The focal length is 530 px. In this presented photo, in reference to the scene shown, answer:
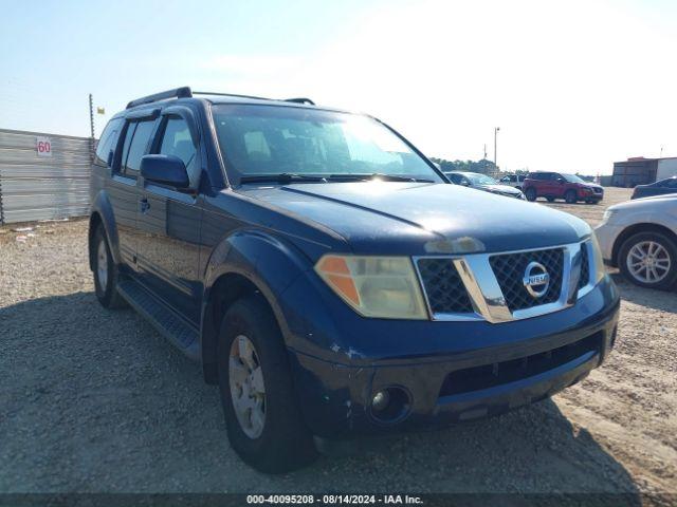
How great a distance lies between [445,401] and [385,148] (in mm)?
2313

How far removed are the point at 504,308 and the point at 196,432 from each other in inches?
71.4

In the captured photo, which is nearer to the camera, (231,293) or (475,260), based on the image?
(475,260)

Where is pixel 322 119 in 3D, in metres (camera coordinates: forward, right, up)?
(3.75, -0.12, 0.95)

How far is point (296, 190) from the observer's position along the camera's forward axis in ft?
9.40

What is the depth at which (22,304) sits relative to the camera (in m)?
5.38

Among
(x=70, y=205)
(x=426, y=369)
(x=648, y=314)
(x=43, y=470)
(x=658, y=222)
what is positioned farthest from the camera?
(x=70, y=205)

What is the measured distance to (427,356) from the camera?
1.95 metres

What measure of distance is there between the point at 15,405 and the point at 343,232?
2.46m

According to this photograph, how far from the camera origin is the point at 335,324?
1.96 meters

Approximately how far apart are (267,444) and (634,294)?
205 inches

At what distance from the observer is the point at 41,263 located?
7551mm

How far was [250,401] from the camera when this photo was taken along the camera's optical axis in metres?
2.49

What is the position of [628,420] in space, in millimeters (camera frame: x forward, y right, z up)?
(3006, 1654, -955)

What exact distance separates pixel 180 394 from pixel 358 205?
1793 millimetres

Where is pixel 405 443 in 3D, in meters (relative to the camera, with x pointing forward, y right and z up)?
(2.75, 0.35, -0.99)

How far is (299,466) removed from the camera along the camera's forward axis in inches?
91.0

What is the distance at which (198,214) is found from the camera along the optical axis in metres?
3.04

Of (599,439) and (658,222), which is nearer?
(599,439)

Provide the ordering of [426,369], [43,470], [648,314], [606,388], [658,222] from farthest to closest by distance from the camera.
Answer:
1. [658,222]
2. [648,314]
3. [606,388]
4. [43,470]
5. [426,369]

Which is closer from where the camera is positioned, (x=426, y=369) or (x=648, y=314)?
(x=426, y=369)

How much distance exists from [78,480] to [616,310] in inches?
108

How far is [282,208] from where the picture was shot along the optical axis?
245 centimetres
